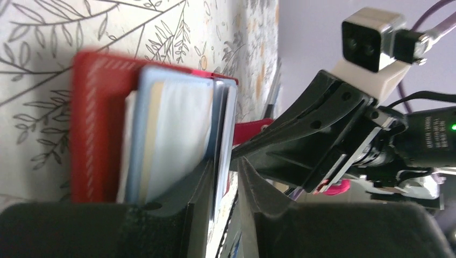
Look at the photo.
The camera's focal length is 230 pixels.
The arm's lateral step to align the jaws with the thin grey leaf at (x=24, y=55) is 0.05m to the left.
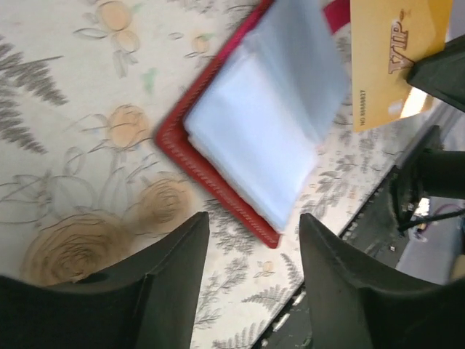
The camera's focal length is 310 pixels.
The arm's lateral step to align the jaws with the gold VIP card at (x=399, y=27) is 0.07m to the right.
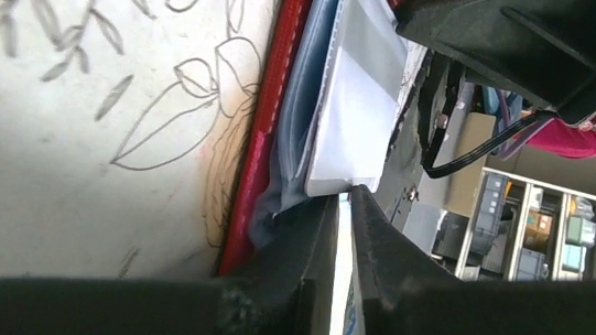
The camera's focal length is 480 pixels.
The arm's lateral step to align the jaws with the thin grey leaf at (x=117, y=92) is 0.03m to the left.
